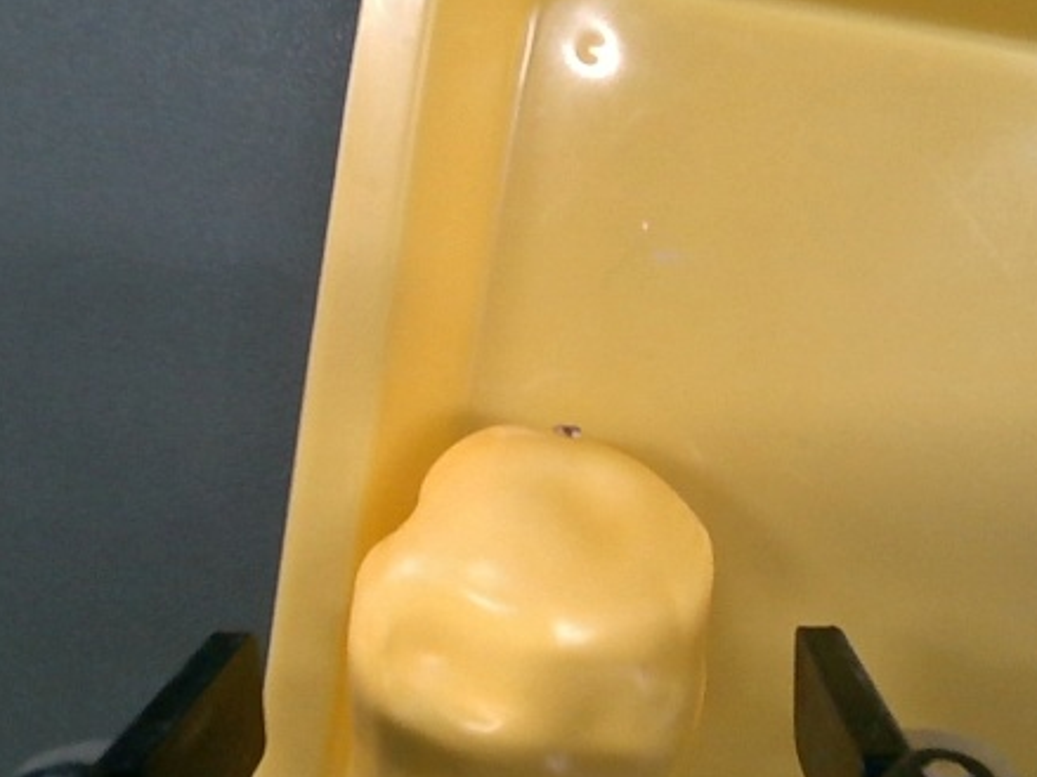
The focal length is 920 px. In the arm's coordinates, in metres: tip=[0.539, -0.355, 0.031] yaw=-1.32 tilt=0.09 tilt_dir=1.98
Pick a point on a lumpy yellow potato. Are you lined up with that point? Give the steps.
Lumpy yellow potato: pixel (530, 655)
Where the gripper would land: (531, 689)
Gap right in the picture ≈ 0.003 m
Gap up in the picture ≈ 0.014 m
Picture right, in the arm's axes = (cos(yaw), sin(yaw)) = (cos(-1.32), sin(-1.32)) = (0.248, -0.969)
Picture up, in the arm's axes = (-sin(yaw), cos(yaw)) = (0.969, 0.248)
Move = gap right * picture right + gap up * picture up = 0.003 * (0.248, -0.969) + 0.014 * (0.969, 0.248) = (0.014, 0.001) m
Target = tip + move = (0.539, -0.355) + (0.014, 0.001) = (0.553, -0.354) m
Distance to move = sqrt(0.014^2 + 0.001^2) = 0.014 m
Lined up (within 0.02 m)? 0.014 < 0.02, so yes
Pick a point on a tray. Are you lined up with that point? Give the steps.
Tray: pixel (889, 357)
Where the gripper would land: (531, 689)
Gap right in the picture ≈ 0.070 m
Gap up in the picture ≈ 0.055 m
Picture right, in the arm's axes = (cos(yaw), sin(yaw)) = (cos(-1.32), sin(-1.32)) = (0.248, -0.969)
Picture up, in the arm's axes = (-sin(yaw), cos(yaw)) = (0.969, 0.248)
Move = gap right * picture right + gap up * picture up = 0.070 * (0.248, -0.969) + 0.055 * (0.969, 0.248) = (0.071, -0.054) m
Target = tip + move = (0.539, -0.355) + (0.071, -0.054) = (0.610, -0.409) m
Distance to move = sqrt(0.071^2 + (-0.054)^2) = 0.089 m
Lined up (within 0.02 m)? 0.089 >= 0.02, so no
